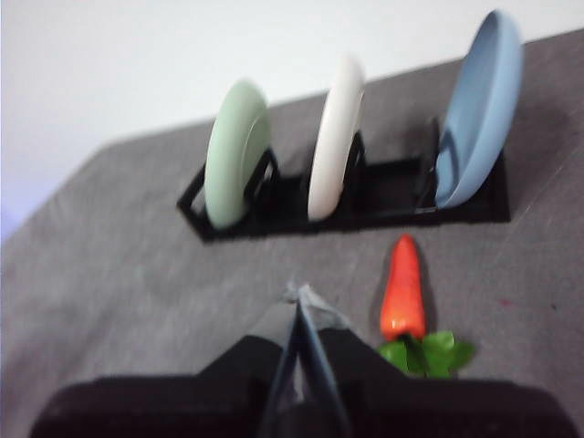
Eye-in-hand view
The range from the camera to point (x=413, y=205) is 48.0 cm.
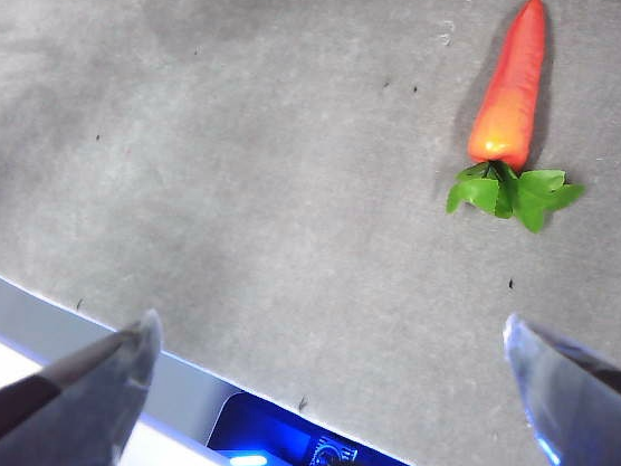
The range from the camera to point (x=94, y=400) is 10.0 cm.
